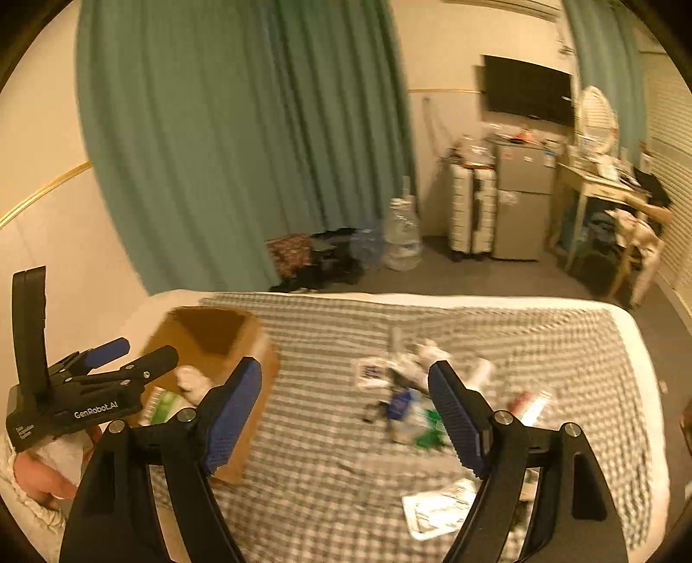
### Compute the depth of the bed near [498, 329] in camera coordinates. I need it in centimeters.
About 42.1 centimeters.

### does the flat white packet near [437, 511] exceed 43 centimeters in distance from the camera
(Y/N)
N.

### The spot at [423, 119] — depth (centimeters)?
About 144.3 centimeters.

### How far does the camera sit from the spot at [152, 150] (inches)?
About 27.6 inches.

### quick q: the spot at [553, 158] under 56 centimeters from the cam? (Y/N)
N.

